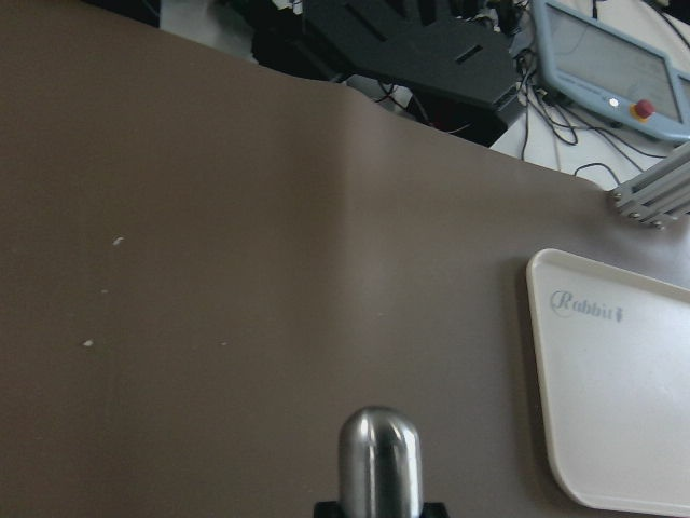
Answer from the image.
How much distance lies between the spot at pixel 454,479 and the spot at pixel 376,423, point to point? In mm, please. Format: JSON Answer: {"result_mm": 244}
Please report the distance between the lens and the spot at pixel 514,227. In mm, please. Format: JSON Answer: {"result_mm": 479}
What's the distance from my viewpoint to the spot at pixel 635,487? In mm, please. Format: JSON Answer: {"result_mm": 409}
